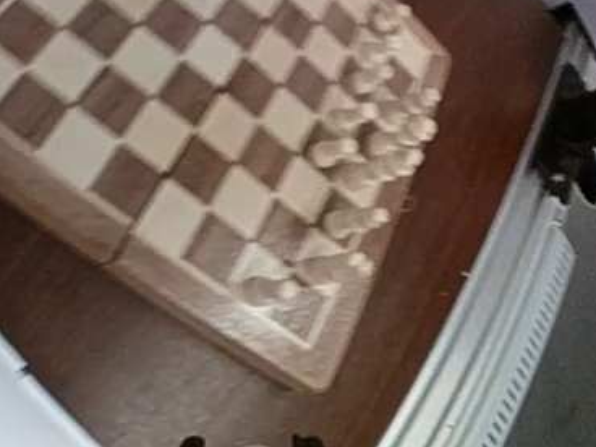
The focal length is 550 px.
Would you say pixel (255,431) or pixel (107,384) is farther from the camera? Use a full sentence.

Of pixel (255,431) and pixel (107,384), the camera is farther from pixel (255,431).

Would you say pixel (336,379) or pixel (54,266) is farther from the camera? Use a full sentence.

Of pixel (336,379) and pixel (54,266), the camera is farther from pixel (336,379).

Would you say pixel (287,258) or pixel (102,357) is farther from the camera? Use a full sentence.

Of pixel (287,258) and pixel (102,357), the camera is farther from pixel (287,258).

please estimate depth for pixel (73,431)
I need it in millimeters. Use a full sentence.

Looking through the camera, pixel (73,431) is about 207 mm away.

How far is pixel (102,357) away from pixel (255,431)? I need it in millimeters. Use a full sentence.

A string stretched from pixel (102,357) to pixel (255,431) would measure 101 mm.

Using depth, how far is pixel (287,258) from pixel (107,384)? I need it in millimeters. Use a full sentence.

distance from pixel (287,258) to pixel (107,384) is roughly 118 mm

